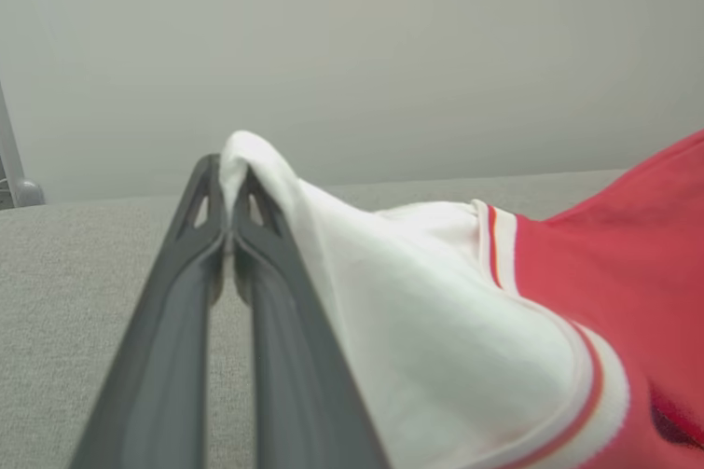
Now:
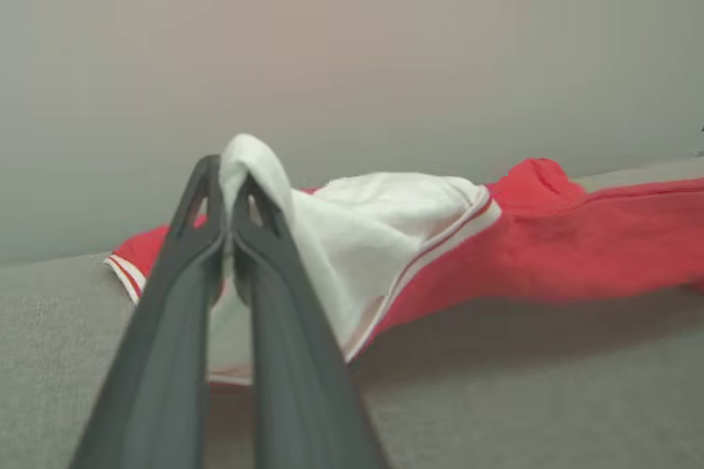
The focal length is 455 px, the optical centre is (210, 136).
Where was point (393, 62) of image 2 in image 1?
[426, 65]
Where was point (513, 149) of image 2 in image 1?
[546, 151]
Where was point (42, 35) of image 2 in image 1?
[138, 35]
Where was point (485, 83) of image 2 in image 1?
[514, 87]
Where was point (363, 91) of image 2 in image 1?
[398, 89]
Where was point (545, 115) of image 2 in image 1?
[577, 120]
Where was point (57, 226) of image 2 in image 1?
[136, 192]
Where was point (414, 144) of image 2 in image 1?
[448, 140]
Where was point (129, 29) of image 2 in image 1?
[203, 31]
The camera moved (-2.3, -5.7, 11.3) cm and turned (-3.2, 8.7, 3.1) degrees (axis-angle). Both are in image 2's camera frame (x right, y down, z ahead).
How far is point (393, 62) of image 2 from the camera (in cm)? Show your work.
Same point in image 1: (426, 65)
Lens distortion: small
With the camera's turn undone = (426, 65) rotated by (3.2, -8.7, -3.1) degrees = (344, 34)
Disparity in x = 344 - 393 = -49 px
Pixels from centre = 344 - 210 = 134 px
Depth = (focal length * move right - pixels from centre * move ahead) / disparity = (455 * (-2.3) - 134 * 11.3) / (-49) = (-1046.5 - 1514.2) / (-49) = -2560.7 / (-49) = 52.3 cm
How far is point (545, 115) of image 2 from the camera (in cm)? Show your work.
Same point in image 1: (577, 120)
Lens distortion: too large to triangulate
Depth by eye: about 59.0 cm
